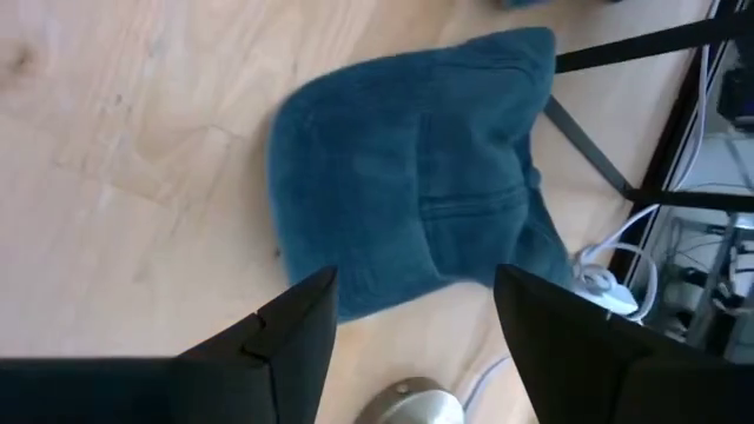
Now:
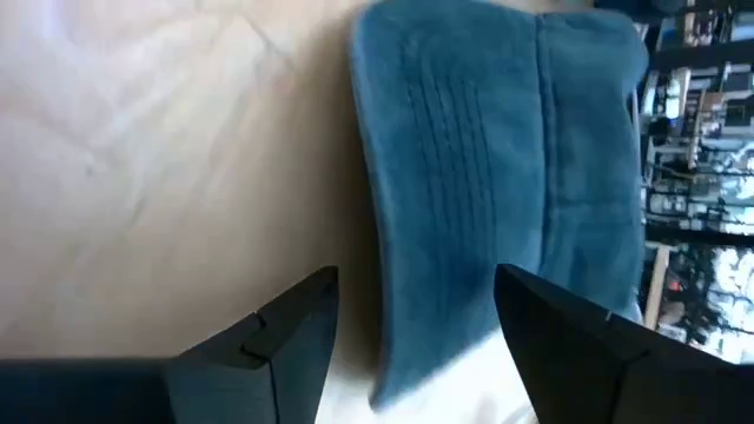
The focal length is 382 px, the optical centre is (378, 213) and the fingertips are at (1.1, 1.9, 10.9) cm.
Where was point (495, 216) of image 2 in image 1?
[362, 216]
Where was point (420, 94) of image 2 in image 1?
[304, 152]
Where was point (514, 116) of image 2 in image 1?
[387, 148]
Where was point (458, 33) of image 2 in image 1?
[350, 99]
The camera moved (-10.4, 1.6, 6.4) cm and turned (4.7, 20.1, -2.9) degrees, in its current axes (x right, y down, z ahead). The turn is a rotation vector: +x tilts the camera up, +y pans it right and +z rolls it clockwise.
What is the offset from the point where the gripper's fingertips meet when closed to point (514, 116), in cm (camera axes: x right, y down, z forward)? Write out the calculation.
Match in image 1: (387, 148)
Lens distortion: small
Corrected for the turn = (387, 148) rotated by (-4.7, -20.1, 2.9) degrees = (252, 175)
Disparity in x = 252 − 514 = -262 px
Pixels from centre = 252 − 378 = -126 px
Depth = (focal length × move right − pixels from centre × move ahead) ÷ disparity = (382 × (-10.4) − (-126) × 6.4) ÷ (-262) = (-3972.8 − (-806.4)) ÷ (-262) = -3166.4 ÷ (-262) = 12.1 cm
Right of the camera = (x − centre x) × depth ÷ focal length = (514 − 378) × 12.1 ÷ 382 = 4.3 cm
Down from the camera = (y − centre y) × depth ÷ focal length = (116 − 213) × 12.1 ÷ 382 = -3.1 cm
From the fingertips = (right, down, depth) − fingertips = (4.3, -3.1, 12.1) − (1.1, 1.9, 10.9) = (3.2, -5.0, 1.2) cm
Would closing now pinch that exact spot? no
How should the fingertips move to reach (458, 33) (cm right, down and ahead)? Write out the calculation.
Match in image 1: (350, 99)
Lens distortion: small
Corrected for the turn = (350, 99) rotated by (-4.7, -20.1, 2.9) degrees = (214, 119)
Disparity in x = 214 − 458 = -244 px
Pixels from centre = 214 − 378 = -164 px
Depth = (focal length × move right − pixels from centre × move ahead) ÷ disparity = (382 × (-10.4) − (-164) × 6.4) ÷ (-244) = (-3972.8 − (-1049.6)) ÷ (-244) = -2923.2 ÷ (-244) = 12.0 cm
Right of the camera = (x − centre x) × depth ÷ focal length = (458 − 378) × 12.0 ÷ 382 = 2.5 cm
Down from the camera = (y − centre y) × depth ÷ focal length = (33 − 213) × 12.0 ÷ 382 = -5.7 cm
From the fingertips = (right, down, depth) − fingertips = (2.5, -5.7, 12.0) − (1.1, 1.9, 10.9) = (1.4, -7.6, 1.1) cm
Would closing now pinch that exact spot? no
